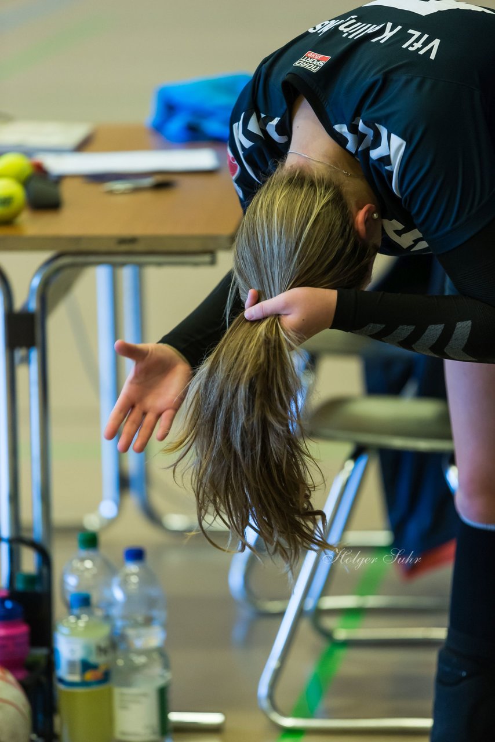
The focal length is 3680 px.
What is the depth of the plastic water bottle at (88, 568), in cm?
561.6
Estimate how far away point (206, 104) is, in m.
6.00
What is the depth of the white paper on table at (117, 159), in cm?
574.6
